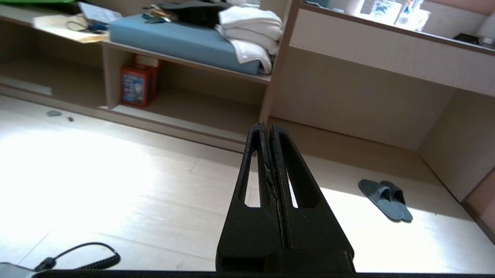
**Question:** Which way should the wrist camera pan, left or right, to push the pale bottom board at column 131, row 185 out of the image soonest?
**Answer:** right

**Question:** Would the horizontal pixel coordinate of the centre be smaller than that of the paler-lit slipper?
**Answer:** yes

